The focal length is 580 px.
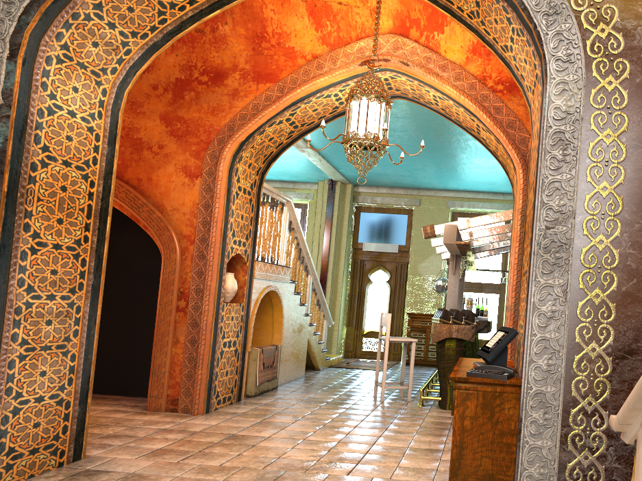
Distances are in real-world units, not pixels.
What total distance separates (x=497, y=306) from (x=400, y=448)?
898 centimetres

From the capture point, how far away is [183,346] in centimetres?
760

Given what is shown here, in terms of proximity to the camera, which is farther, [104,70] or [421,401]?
[421,401]

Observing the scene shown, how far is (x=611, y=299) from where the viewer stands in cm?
337

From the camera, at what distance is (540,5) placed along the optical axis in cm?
363

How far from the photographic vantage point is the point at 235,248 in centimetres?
806

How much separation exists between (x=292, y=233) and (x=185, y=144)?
301 cm

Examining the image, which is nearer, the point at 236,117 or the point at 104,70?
the point at 104,70

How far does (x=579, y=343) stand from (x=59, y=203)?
403 cm

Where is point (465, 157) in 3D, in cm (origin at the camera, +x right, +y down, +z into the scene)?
(277, -165, 1132)

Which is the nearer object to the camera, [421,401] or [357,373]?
[421,401]

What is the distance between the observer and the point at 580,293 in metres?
3.43

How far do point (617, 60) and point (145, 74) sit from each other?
20.2ft

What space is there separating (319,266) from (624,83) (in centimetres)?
1156

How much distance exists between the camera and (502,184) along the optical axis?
13.3 meters

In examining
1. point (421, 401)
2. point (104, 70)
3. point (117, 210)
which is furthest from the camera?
point (117, 210)

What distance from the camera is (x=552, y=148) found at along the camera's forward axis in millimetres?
3498

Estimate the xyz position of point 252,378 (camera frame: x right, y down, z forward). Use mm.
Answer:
(-932, 2001, 8757)

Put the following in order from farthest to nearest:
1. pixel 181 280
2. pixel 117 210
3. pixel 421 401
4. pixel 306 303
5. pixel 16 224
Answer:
pixel 306 303 → pixel 117 210 → pixel 421 401 → pixel 181 280 → pixel 16 224

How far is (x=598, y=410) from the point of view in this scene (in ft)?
10.9

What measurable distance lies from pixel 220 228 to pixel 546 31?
4.94 metres

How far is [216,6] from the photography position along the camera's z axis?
5.53 m

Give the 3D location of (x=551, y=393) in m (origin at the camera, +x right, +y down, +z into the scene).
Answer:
(1.39, 0.93, 3.30)
